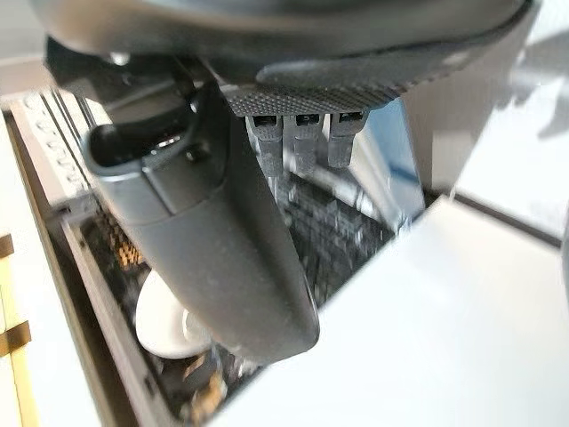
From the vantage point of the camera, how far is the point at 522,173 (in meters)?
0.661

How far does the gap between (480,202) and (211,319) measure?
888mm

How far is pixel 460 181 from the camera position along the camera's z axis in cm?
77.3

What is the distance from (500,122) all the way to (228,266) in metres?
0.842

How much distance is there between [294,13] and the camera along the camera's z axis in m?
0.044

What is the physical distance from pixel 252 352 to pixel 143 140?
2.77 inches

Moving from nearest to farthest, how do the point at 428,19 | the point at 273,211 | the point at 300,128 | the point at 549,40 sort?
the point at 428,19 → the point at 273,211 → the point at 300,128 → the point at 549,40

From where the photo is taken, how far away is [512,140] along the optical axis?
25.67 inches

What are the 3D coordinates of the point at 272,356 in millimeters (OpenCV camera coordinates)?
(-4, 45, 91)

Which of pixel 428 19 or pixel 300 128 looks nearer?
pixel 428 19

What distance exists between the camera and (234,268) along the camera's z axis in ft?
0.211

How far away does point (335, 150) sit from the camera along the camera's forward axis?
0.496 ft

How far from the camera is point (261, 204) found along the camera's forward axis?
0.065 meters

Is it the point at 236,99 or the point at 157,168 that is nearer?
the point at 157,168

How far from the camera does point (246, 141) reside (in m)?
0.063

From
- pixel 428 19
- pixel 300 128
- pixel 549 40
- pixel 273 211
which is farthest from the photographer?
pixel 549 40

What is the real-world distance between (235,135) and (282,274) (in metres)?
0.039

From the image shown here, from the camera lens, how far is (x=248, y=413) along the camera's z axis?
344 millimetres

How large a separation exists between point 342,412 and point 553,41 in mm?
795

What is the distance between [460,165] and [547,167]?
18.2 centimetres

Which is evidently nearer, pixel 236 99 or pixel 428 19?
pixel 428 19

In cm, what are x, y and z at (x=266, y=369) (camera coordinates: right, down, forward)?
(-2.6, 21.0, 38.9)

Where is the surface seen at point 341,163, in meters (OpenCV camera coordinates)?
(0.034, -0.036, 0.161)
